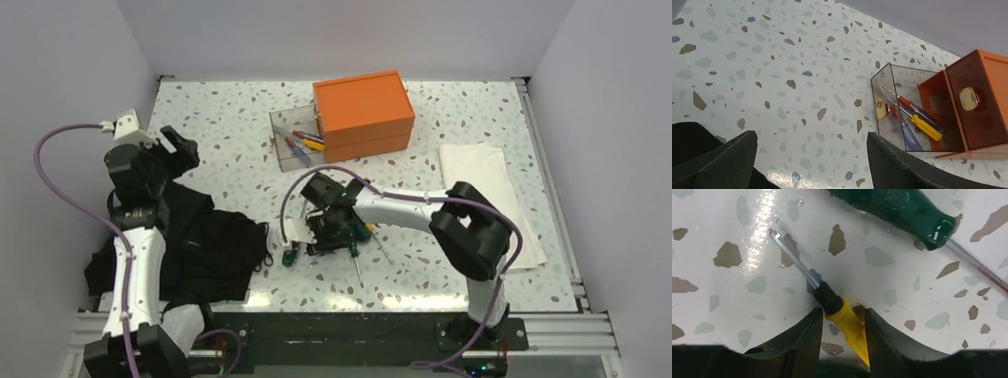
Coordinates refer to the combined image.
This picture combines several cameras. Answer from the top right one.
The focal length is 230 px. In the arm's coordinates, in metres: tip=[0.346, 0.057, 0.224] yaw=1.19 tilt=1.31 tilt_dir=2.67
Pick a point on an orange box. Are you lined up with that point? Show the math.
Orange box: at (984, 102)
Where the gripper would land if lowered vertically: (767, 176)
Error right in the image ~ 0.318 m
Error up in the image ~ 0.110 m
Image right, in the arm's axes = (cos(yaw), sin(yaw)) = (cos(1.19), sin(1.19)) = (0.372, 0.928)
Image up, in the arm's axes = (-sin(yaw), cos(yaw)) = (-0.928, 0.372)
Move = error right * image right + error up * image up = 0.318 * (0.372, 0.928) + 0.110 * (-0.928, 0.372) = (0.016, 0.336) m
Goal = tip + move = (0.346, 0.057) + (0.016, 0.336) = (0.362, 0.393) m
Length of the move = sqrt(0.016**2 + 0.336**2) = 0.336 m
Lined up (within 0.02 m)? 0.336 >= 0.02, so no
